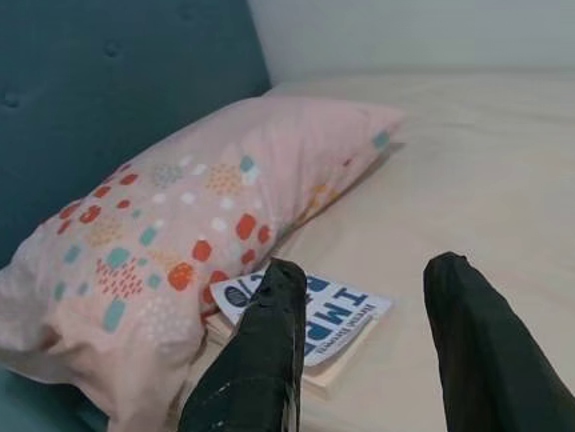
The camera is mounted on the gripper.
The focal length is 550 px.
### Quick one: depth of pixel [287, 392]?
About 7 cm.

### Quick one: depth of pixel [118, 106]?
About 95 cm.

### Quick one: depth of pixel [252, 16]?
About 125 cm.

### Quick one: depth of pixel [275, 370]?
About 7 cm.

### Quick one: depth of pixel [110, 318]?
About 59 cm.

### Quick one: depth of pixel [248, 108]?
About 85 cm.

### What's the depth of pixel [484, 147] in this frame?
About 81 cm.

